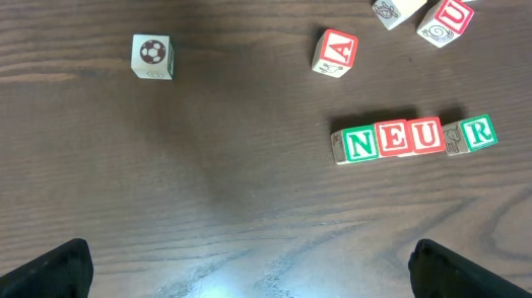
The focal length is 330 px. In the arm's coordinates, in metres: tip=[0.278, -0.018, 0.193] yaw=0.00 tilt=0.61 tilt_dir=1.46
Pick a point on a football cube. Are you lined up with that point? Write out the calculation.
Football cube: pixel (153, 55)
Going straight down, the gripper lands at: (227, 214)
Offset right in the image ≈ -0.065 m
Offset up in the image ≈ 0.131 m
Image right, in the arm's axes = (cos(yaw), sin(yaw)) = (cos(0.00), sin(0.00)) = (1.000, 0.000)
Image up, in the arm's axes = (-sin(yaw), cos(yaw)) = (0.000, 1.000)
Move = offset right · image right + offset up · image up = -0.065 · (1.000, 0.000) + 0.131 · (0.000, 1.000) = (-0.065, 0.131) m
New position = tip + move = (0.278, -0.018) + (-0.065, 0.131) = (0.213, 0.113) m
Length of the move = √((-0.065)² + 0.131²) = 0.146 m
Lined up (within 0.02 m)? 0.146 ≥ 0.02, so no
